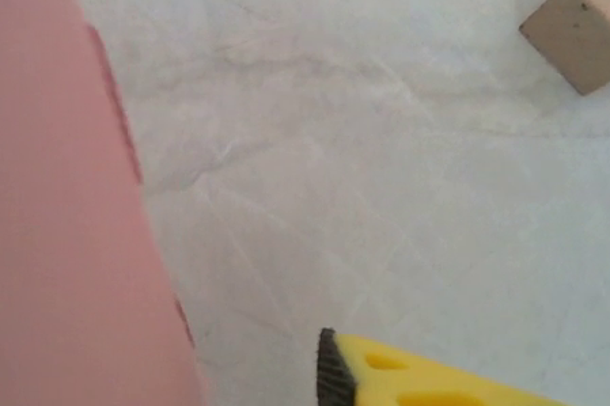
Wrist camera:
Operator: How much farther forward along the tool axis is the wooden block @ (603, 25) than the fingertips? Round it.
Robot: Close to 8 cm.
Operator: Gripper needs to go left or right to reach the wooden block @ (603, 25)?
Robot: Right, as far as I can tell.
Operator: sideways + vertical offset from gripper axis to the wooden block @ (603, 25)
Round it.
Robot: Shift 10 cm right and 4 cm up.
